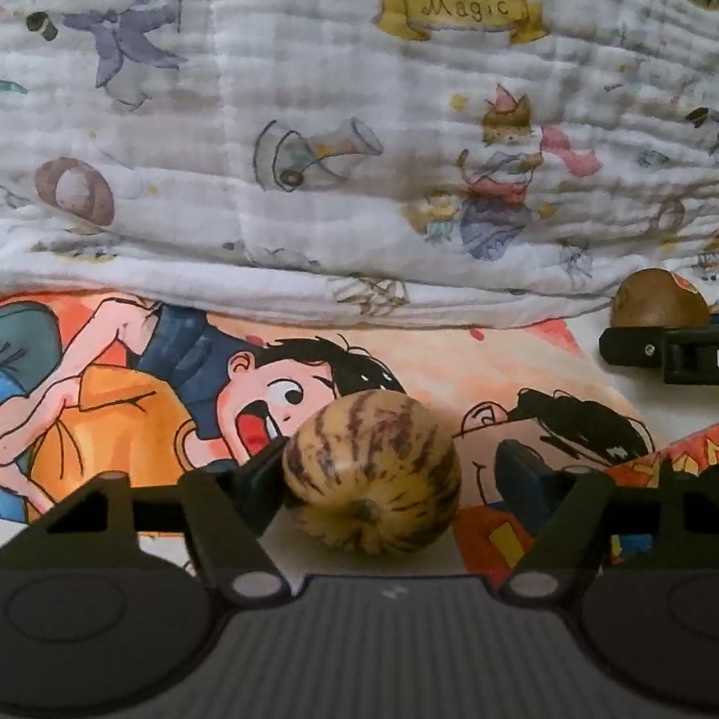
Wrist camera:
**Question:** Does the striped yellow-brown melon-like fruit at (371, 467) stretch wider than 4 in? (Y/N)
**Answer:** N.

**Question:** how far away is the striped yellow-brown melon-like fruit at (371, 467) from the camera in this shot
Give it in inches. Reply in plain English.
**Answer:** The camera is separated from the striped yellow-brown melon-like fruit at (371, 467) by 4.7 in.

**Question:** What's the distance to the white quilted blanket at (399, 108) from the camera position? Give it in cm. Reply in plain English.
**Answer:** Seen from the camera, the white quilted blanket at (399, 108) lies at a depth of 15.8 cm.

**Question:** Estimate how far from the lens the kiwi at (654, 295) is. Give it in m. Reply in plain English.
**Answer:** From where the picture was taken, the kiwi at (654, 295) is about 0.232 m away.

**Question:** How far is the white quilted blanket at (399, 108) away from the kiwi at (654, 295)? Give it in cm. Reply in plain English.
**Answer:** The kiwi at (654, 295) lies at a distance from the white quilted blanket at (399, 108) of about 17.1 cm.

